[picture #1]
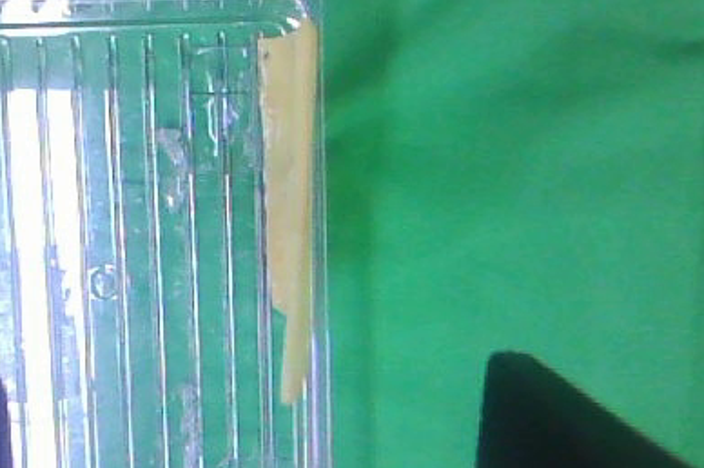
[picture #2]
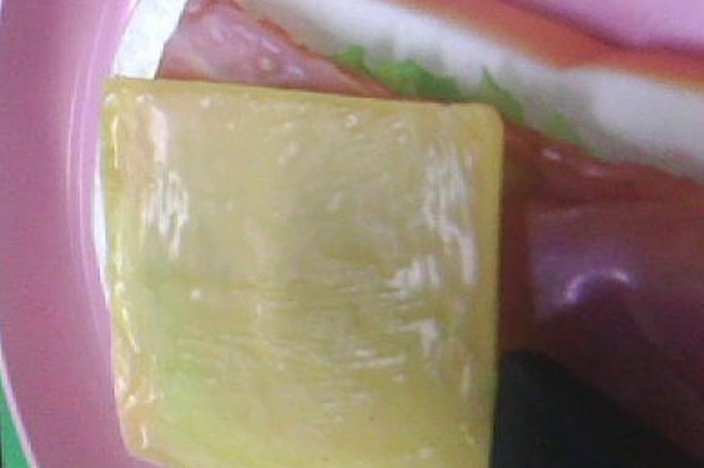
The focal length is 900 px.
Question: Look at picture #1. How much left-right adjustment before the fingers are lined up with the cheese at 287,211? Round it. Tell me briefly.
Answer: The side-to-side move that centers the gripper on the cheese at 287,211 is 2cm right.

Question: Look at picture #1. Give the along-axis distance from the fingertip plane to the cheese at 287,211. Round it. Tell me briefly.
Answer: Depth-wise, along the approach, the cheese at 287,211 lies in front of the fingers by 15cm.

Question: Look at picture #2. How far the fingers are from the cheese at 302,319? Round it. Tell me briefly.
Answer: Measured at the fingertips, my distance to the cheese at 302,319 is 3cm.

